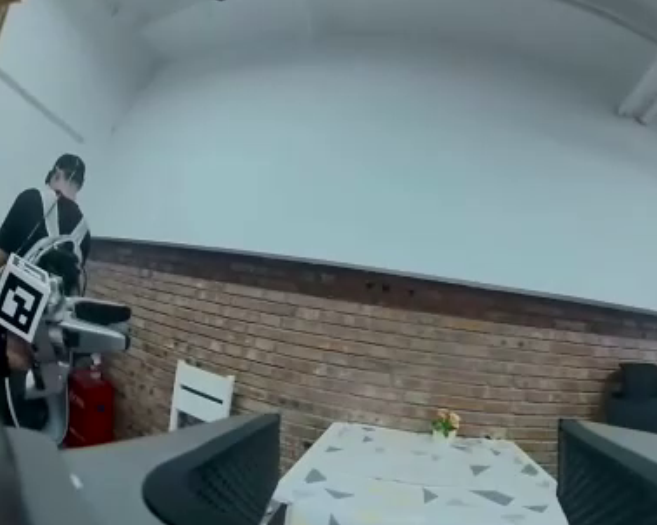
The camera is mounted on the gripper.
- In the actual world, point <473, 266> is how far from point <597, 185>?
- The distance is about 85.0 cm.
- How far from the camera would you say point <470, 428> is?
- Roughly 85.6 cm.
- i need the depth for point <473, 266>
- That's 92.3 cm.
- Straight-line distance, point <176, 291> to point <317, 409>?
- I get 103.4 cm.
- What's the camera's distance to point <597, 185>?
- About 83.7 cm from the camera.
- For my depth test, please say which of point <631, 388> and point <518, 122> is the farther object.
- Point <518, 122> is further.
- Given point <176, 291> and point <317, 409>, return the one closer to the camera.
- The nearer one is point <317, 409>.
